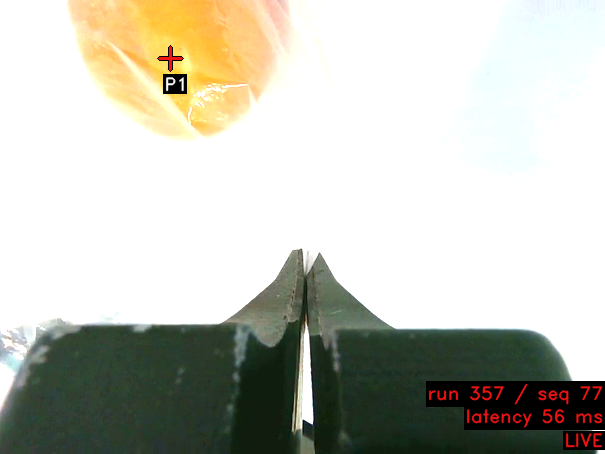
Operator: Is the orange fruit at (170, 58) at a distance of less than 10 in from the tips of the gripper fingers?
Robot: yes
